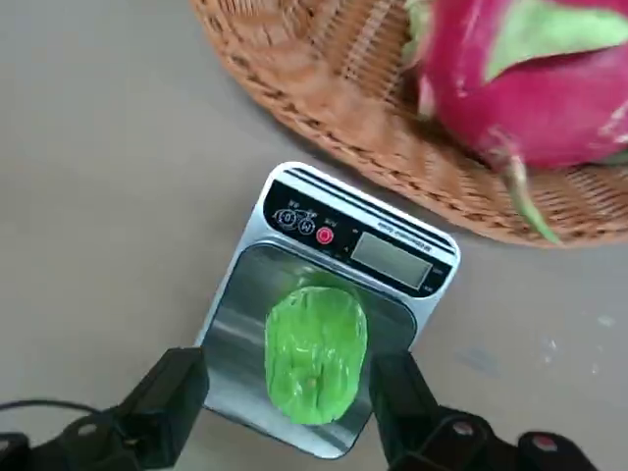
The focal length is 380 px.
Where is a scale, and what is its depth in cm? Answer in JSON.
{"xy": [295, 210], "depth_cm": 26.5}
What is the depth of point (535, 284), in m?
0.286
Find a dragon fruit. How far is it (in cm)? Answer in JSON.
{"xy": [530, 79], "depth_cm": 15.1}
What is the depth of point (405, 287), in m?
0.271
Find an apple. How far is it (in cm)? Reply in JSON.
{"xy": [316, 354], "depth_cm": 20.1}
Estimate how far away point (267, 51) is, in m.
0.220
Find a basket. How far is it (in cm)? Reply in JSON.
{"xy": [324, 109], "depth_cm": 21.4}
